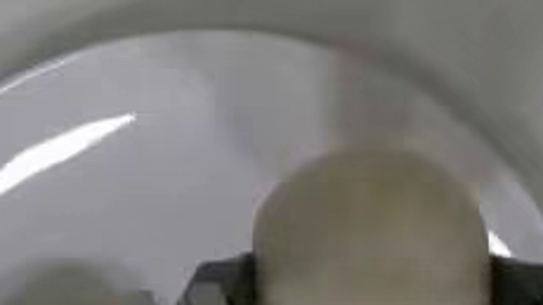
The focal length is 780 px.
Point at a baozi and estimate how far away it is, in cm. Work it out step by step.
Location: (369, 244)
Edges: (253, 247), (487, 247)
Span in pixels = 487 - 253 = 234 px
Actual span ≈ 6.8 cm
Depth = focal length * actual span / span in pixels = 780 * 6.8 / 234 = 22.7 cm
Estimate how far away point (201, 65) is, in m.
0.312
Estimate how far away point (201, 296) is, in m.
0.180
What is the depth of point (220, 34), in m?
0.309
